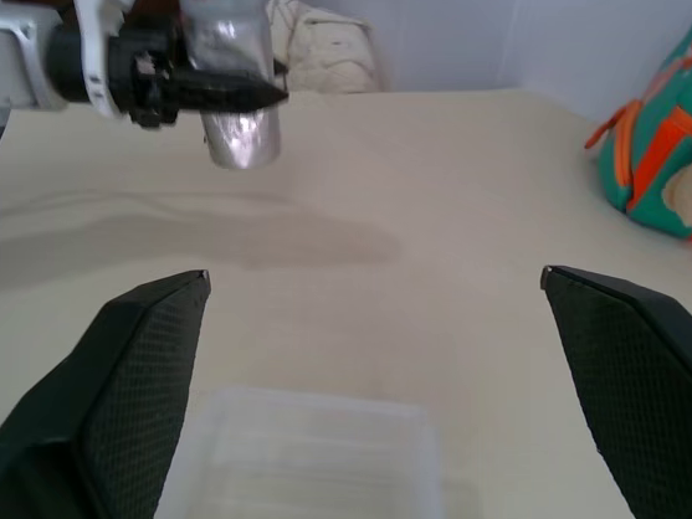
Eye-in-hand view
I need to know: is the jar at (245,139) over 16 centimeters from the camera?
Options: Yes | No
Yes
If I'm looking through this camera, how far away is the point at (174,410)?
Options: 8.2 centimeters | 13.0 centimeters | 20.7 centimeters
8.2 centimeters
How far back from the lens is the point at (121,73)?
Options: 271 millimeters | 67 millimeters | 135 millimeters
271 millimeters
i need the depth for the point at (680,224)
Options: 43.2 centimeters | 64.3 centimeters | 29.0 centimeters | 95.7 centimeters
43.2 centimeters
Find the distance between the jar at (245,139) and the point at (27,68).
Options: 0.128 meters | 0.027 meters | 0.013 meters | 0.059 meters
0.128 meters
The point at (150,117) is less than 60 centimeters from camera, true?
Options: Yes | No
Yes
